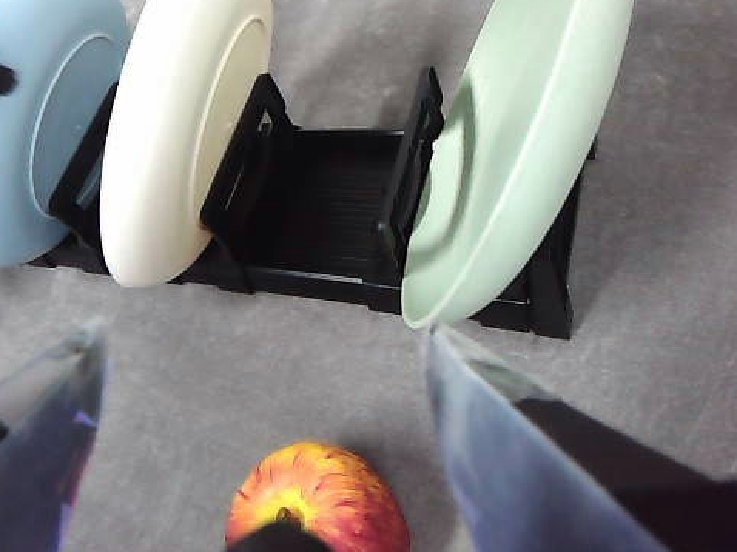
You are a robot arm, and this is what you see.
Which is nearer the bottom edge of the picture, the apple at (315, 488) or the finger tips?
the apple at (315, 488)
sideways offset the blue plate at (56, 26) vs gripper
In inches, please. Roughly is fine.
5 in to the left
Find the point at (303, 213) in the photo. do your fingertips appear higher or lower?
lower
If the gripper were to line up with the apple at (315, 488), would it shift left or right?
right
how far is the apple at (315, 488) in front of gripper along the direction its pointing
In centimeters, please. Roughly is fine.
about 11 cm
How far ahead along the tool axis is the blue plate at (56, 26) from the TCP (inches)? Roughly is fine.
about 11 in
